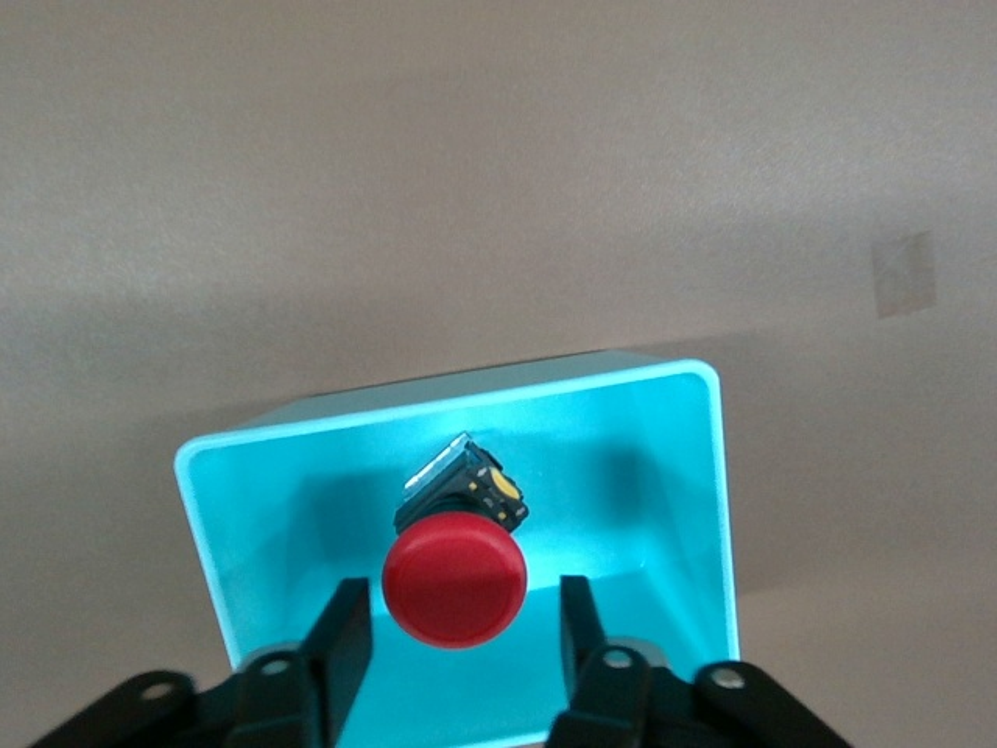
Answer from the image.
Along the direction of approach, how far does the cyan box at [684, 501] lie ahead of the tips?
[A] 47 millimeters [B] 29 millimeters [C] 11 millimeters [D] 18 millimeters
B
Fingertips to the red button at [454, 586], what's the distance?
12 millimeters
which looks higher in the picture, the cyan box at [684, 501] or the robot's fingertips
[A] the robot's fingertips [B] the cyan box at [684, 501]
B
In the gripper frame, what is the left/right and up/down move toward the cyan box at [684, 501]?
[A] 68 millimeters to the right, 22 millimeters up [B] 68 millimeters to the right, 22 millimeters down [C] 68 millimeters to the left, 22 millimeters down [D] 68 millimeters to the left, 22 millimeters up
A
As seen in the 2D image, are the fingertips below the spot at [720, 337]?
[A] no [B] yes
B
